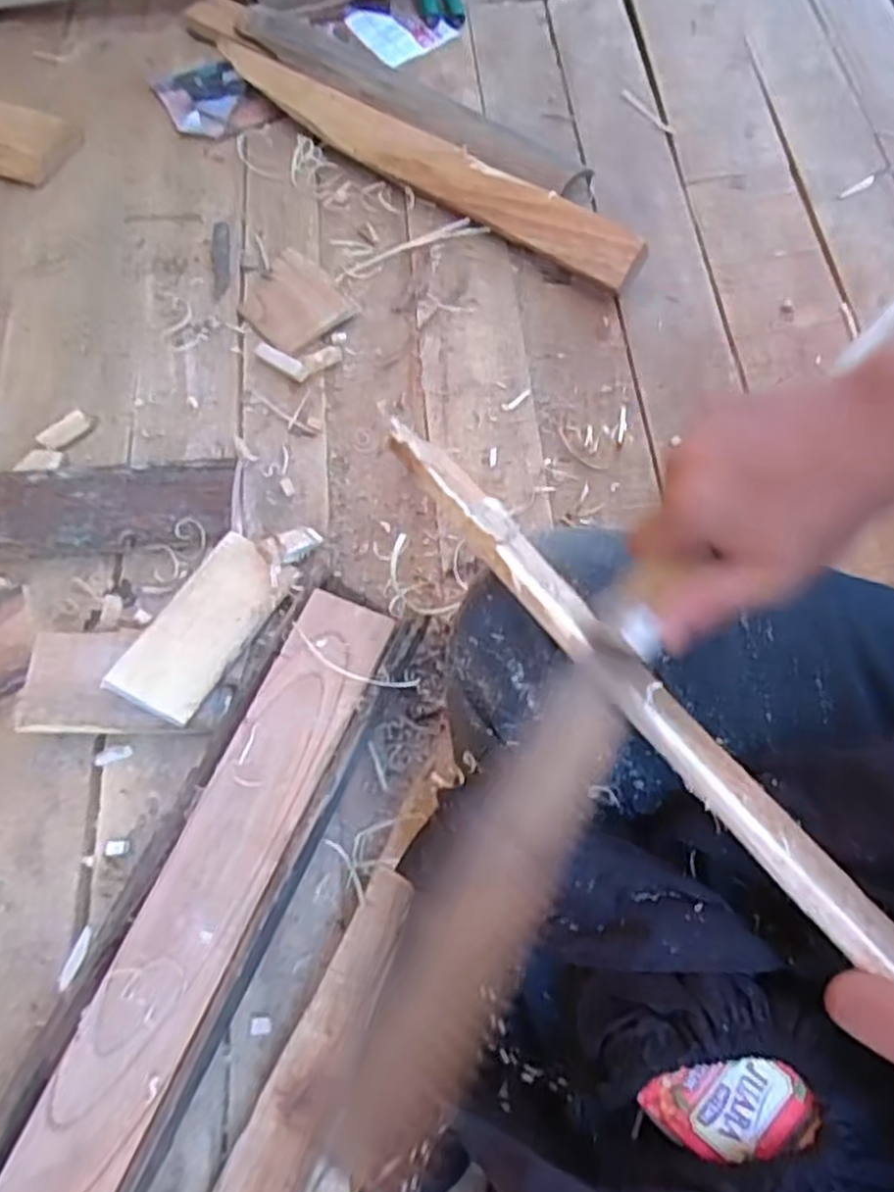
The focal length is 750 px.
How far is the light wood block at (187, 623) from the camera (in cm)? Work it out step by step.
Edges: (266, 553), (137, 707)
Actual span ≈ 14.2 cm
Span in the image = √((266 - 137)² + (707 - 553)²) = 201 px
Depth = focal length · actual span / span in the image = 750 · 14.2 / 201 = 53.0 cm
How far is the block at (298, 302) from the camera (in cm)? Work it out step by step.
Edges: (273, 258), (336, 329)
Actual span ≈ 8.7 cm
Span in the image = √((336 - 273)² + (329 - 258)²) = 95 px
Depth = focal length · actual span / span in the image = 750 · 8.7 / 95 = 68.7 cm
